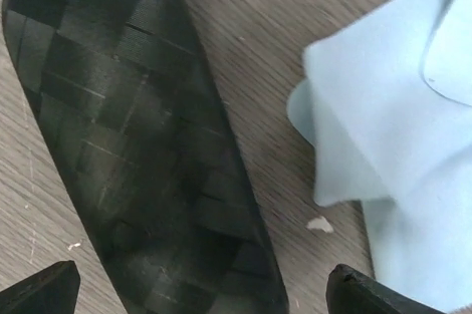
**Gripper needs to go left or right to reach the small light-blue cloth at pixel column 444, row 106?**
right

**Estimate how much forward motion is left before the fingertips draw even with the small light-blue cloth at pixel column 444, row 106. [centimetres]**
4.9

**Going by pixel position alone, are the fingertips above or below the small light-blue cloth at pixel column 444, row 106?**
below

